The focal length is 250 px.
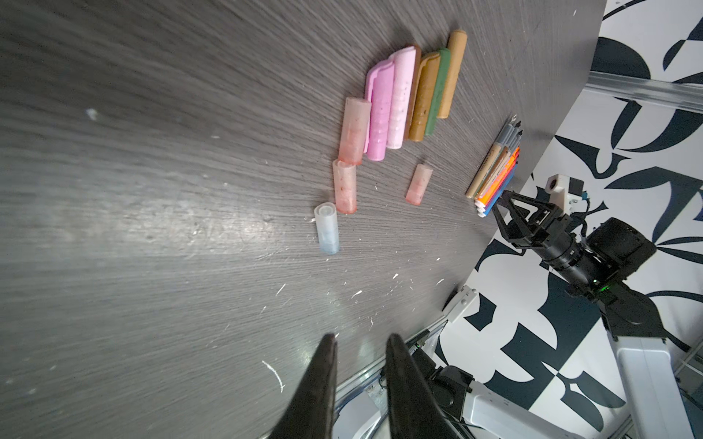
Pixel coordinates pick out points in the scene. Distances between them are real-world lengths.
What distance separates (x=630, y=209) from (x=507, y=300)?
37.2cm

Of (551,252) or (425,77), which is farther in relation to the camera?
(551,252)

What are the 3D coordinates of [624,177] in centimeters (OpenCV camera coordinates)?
(67.2, -7.6, 62.5)

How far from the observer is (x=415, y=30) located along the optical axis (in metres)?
0.16

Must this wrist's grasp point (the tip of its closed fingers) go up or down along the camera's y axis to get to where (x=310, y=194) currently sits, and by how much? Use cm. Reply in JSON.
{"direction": "up", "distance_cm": 6.1}

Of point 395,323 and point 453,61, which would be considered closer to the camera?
point 453,61

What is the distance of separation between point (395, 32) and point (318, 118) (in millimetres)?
70

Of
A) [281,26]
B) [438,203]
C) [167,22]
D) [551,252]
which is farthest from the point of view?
[551,252]

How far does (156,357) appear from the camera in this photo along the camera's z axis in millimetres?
141

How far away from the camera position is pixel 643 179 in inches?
23.77

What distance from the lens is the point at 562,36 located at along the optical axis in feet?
1.17

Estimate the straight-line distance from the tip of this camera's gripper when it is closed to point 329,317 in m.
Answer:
0.18

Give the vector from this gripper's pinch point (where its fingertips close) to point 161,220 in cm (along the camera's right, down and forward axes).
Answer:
(-8.9, -4.7, 1.6)

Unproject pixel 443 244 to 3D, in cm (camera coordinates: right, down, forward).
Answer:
(14.3, 5.5, 41.9)

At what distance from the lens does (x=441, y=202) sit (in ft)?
1.08

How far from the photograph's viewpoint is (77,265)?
9.7 centimetres

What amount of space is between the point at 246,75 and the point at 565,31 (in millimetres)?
466

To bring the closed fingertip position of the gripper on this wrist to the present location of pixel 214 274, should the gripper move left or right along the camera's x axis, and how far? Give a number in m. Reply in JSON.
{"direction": "left", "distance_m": 0.084}

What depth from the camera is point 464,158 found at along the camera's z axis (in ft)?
1.03

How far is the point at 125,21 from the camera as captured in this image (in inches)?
3.06

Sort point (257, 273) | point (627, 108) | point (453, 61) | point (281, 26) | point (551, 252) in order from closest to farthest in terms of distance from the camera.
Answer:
point (281, 26)
point (257, 273)
point (453, 61)
point (551, 252)
point (627, 108)

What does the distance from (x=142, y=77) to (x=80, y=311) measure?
9.7 centimetres

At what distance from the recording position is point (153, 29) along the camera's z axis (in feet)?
0.27

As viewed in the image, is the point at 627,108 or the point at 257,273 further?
the point at 627,108

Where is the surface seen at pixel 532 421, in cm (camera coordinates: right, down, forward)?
(31.1, 35.8, 44.3)

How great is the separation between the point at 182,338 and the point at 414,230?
0.796 feet

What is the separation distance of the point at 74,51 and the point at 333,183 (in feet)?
0.40
